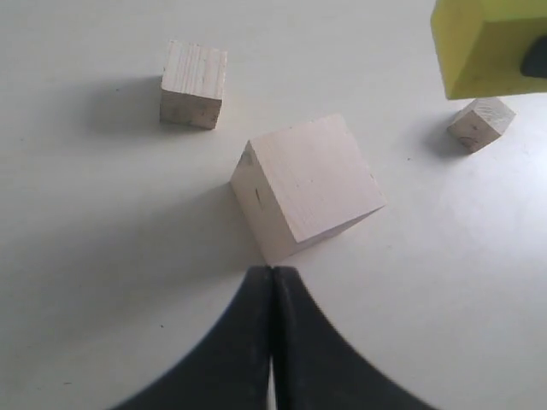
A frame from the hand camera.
viewer distance to the top cube located at [192, 81]	33.8 cm
the top cube located at [192, 81] grasp width	4.8 cm
